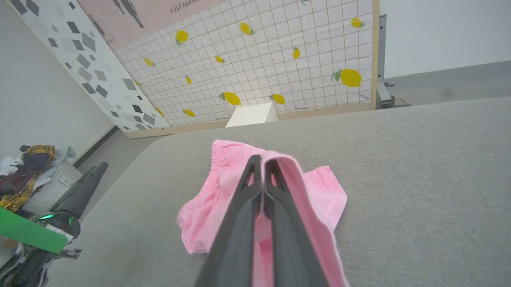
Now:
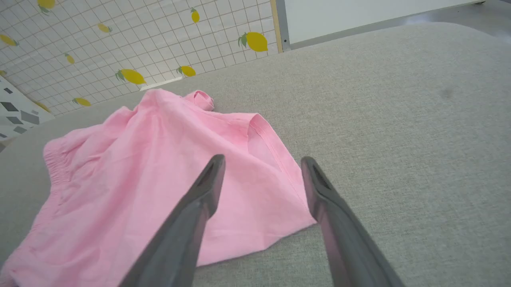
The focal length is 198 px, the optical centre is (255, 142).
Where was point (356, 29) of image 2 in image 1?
[467, 68]
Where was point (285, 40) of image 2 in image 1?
[379, 75]
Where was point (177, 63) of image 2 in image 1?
[270, 91]
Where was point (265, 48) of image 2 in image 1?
[358, 84]
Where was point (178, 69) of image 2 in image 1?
[270, 96]
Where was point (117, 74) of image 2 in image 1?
[220, 95]
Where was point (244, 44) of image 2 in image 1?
[337, 79]
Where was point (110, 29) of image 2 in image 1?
[223, 60]
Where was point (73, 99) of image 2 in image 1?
[183, 110]
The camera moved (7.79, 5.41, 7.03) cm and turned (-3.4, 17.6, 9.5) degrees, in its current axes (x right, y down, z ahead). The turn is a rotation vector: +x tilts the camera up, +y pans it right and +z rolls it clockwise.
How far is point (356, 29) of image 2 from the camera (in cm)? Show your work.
In image 1: (467, 68)
Lens distortion: too large to triangulate
Estimated depth ≈ 95.9 cm
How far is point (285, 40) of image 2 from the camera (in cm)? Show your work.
In image 1: (379, 75)
Lens distortion: small
Corrected for the turn = (379, 75) rotated by (3.4, -17.6, -9.5) degrees = (296, 57)
Shift in y = 57 − 40 = 17 px
Pixels from centre = 57 − 142 = -85 px
Depth = (focal length × move down − pixels from centre × move ahead) ÷ shift = (198 × 5.41 − (-85) × 7.03) ÷ 17 = (1071.18 − (-597.55)) ÷ 17 = 1668.73 ÷ 17 = 98.2 cm
